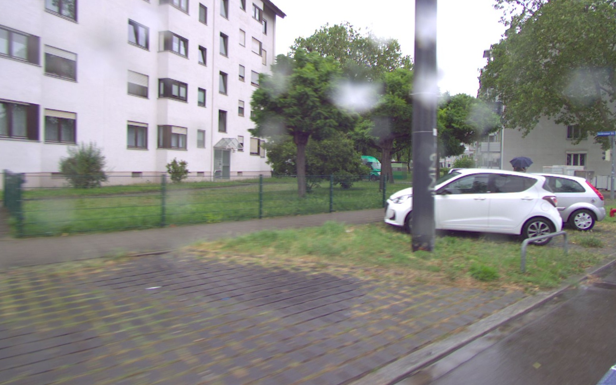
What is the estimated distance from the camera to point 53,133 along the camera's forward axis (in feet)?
60.6

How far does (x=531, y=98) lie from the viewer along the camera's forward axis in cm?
2934

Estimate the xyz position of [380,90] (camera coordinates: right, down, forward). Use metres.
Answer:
(2.99, -4.07, 16.19)

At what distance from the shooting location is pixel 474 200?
8.39 meters

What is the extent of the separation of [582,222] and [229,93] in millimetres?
24673

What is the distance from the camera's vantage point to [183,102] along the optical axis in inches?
977

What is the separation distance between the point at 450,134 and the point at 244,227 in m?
12.7

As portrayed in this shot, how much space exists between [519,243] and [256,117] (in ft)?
27.3

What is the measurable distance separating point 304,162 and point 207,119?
624 inches

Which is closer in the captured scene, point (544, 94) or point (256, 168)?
point (544, 94)

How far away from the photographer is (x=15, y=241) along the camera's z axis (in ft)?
21.2

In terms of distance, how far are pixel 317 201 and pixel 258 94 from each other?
3.66 meters

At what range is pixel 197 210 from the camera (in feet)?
32.6

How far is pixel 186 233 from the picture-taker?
7.66 m

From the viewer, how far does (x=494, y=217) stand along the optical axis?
8.35m

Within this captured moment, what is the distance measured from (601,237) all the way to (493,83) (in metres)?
34.4

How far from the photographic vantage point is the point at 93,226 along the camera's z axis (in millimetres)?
7816

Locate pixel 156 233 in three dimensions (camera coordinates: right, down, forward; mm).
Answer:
(-2927, 756, 7650)

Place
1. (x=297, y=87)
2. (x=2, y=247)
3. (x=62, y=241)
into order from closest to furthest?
(x=2, y=247), (x=62, y=241), (x=297, y=87)

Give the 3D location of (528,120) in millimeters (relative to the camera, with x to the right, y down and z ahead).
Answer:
(18562, -5857, 33064)

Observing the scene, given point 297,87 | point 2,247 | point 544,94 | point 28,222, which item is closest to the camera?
point 2,247

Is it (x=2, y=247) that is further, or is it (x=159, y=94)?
(x=159, y=94)
